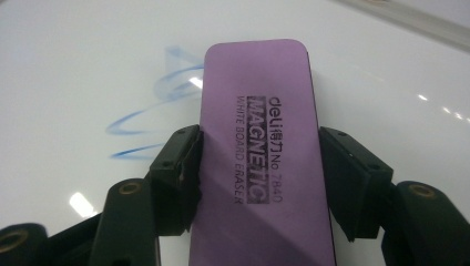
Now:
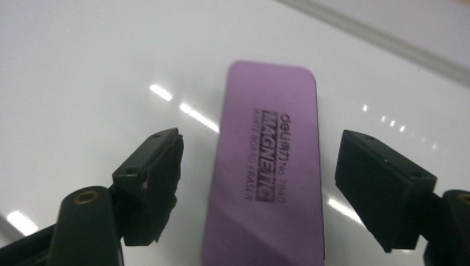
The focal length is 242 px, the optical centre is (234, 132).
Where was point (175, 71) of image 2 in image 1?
hidden
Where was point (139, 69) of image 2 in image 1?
[184, 109]
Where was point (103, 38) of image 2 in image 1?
[144, 70]
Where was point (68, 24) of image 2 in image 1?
[107, 55]
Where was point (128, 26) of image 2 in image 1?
[170, 53]
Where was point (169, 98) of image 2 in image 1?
hidden
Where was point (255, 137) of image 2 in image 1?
moved
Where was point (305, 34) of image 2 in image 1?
[394, 55]
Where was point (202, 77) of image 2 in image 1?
hidden
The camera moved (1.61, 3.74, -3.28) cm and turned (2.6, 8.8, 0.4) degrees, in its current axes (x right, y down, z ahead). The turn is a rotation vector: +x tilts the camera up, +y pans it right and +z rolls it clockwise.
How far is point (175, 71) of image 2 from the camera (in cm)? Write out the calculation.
Same point in image 1: hidden, so can't triangulate
Estimated depth ≈ 16.8 cm
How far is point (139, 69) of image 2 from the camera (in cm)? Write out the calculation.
Same point in image 1: (184, 109)
Lens distortion: small
Without the rotation = (184, 109) rotated by (-2.6, -8.8, -0.4) degrees = (144, 120)
Shift in y = 120 - 69 = 51 px
Pixels from centre = 120 - 132 = -12 px
Depth = (focal length * move down - pixels from centre * move ahead) / shift = (242 * 3.74 - (-12) * (-3.28)) / 51 = (905.08 - 39.36) / 51 = 865.72 / 51 = 17.0 cm
